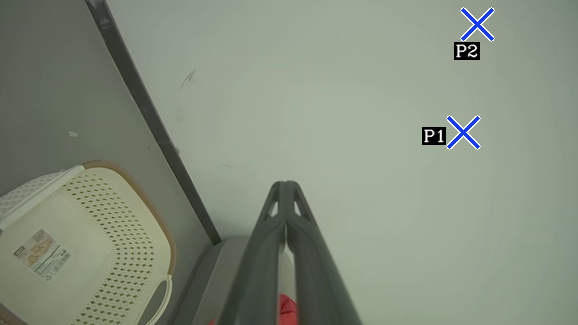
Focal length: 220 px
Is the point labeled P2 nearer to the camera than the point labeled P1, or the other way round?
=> The point labeled P2
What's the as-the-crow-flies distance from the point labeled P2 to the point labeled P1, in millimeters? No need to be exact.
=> Around 195 mm
